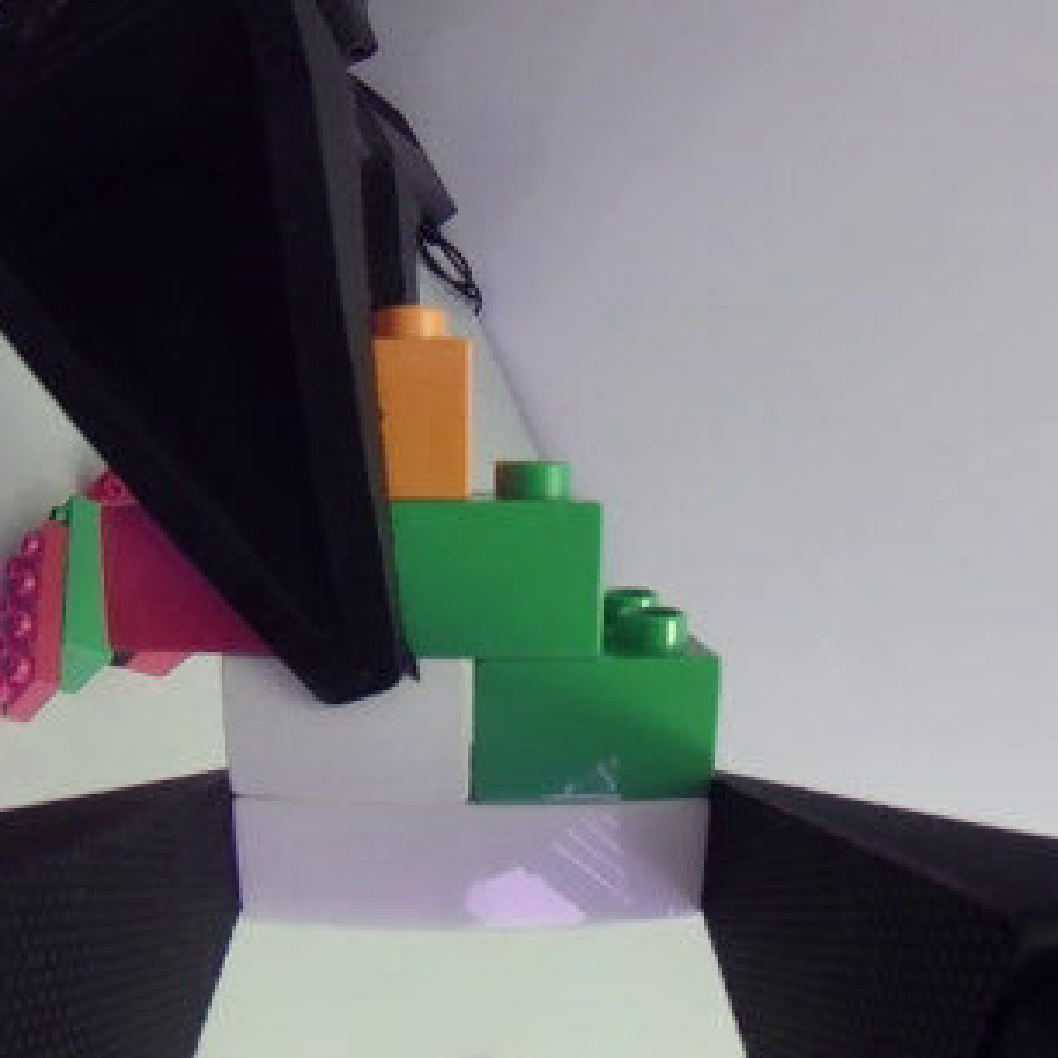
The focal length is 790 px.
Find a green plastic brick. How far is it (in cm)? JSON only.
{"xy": [494, 553], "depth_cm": 10.5}
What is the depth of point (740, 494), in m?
0.673
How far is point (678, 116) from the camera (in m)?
0.770
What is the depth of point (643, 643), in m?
0.111
